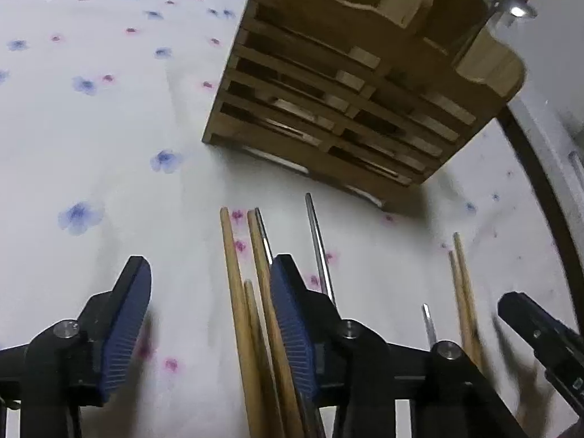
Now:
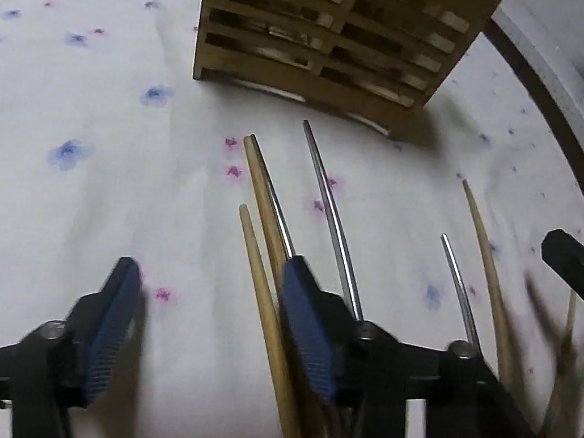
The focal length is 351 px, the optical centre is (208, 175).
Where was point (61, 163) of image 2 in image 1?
[71, 227]
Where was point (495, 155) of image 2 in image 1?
[478, 222]
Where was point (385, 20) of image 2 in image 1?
[399, 109]
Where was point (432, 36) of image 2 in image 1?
[439, 126]
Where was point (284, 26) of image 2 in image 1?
[302, 106]
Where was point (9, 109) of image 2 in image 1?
[15, 159]
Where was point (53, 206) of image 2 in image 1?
[63, 272]
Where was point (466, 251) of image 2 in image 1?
[444, 319]
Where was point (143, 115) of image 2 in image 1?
[152, 181]
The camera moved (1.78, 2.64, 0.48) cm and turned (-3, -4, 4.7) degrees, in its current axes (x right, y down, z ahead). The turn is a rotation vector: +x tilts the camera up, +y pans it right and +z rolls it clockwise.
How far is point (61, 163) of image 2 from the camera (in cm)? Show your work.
Same point in image 1: (71, 227)
Lens distortion: too large to triangulate
Estimated depth ~ 15.8 cm
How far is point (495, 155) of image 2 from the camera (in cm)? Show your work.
Same point in image 1: (478, 222)
Lens distortion: too large to triangulate
Estimated depth ~ 21.9 cm
